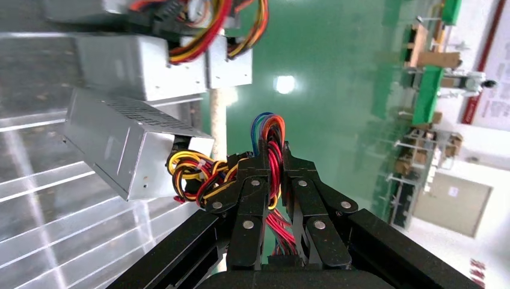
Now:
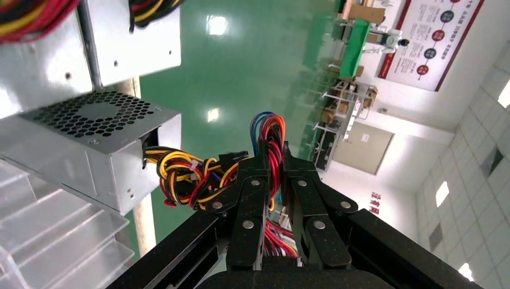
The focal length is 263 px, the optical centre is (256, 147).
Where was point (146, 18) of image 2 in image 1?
[234, 54]
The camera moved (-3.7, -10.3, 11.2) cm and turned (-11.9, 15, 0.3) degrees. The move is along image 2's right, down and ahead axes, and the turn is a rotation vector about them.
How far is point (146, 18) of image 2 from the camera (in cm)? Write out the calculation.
Match in image 1: (234, 54)
Lens distortion: small
With the camera's turn undone = (234, 54) rotated by (11.9, -15, -0.3) degrees = (154, -22)
Parallax in y = -22 − 18 = -40 px
Pixels from centre = -22 − 147 = -169 px
Depth = (focal length × move down − pixels from centre × move ahead) / parallax = (263 × (-10.3) − (-169) × 11.2) / (-40) = (-2708.9 − (-1892.8)) / (-40) = -816.1 / (-40) = 20.4 cm
